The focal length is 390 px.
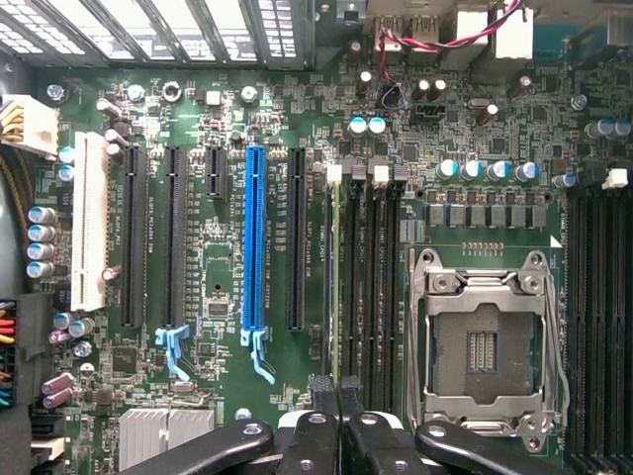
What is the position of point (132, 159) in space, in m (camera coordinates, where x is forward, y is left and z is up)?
(0.194, 0.092, 0.041)

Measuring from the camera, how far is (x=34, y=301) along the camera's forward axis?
0.185 meters

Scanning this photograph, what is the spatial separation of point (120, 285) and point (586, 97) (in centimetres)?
26.1

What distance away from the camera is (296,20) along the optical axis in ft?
0.519

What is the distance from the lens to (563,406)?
0.649ft

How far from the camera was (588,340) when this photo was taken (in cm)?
20.0

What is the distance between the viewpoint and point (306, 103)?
0.667 feet

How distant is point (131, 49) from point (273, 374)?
176 mm

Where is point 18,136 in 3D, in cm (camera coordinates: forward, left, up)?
(17.7, 13.7, 4.9)

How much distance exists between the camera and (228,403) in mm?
200

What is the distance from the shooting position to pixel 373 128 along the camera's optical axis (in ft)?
0.638

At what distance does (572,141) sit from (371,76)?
112 mm

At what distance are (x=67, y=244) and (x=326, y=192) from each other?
0.138 m

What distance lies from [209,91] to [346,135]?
0.076m

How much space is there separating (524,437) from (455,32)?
0.666 ft

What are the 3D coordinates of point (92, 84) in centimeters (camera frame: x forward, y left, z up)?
(20.2, 11.7, 8.3)

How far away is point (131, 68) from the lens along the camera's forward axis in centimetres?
20.3

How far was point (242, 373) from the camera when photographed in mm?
201
